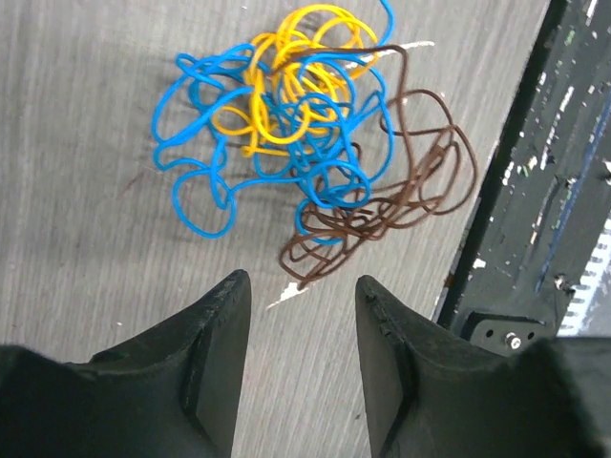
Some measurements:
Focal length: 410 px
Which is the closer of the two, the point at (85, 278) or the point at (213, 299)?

point at (213, 299)

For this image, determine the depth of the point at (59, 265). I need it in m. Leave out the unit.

0.174

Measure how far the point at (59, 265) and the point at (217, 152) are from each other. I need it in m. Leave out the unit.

0.082

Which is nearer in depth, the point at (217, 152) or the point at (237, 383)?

point at (237, 383)

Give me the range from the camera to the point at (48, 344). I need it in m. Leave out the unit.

0.182

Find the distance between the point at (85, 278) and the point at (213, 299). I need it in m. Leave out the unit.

0.095

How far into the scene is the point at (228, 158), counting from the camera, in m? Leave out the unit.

0.185

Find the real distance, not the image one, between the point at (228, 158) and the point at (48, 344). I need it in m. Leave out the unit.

0.115

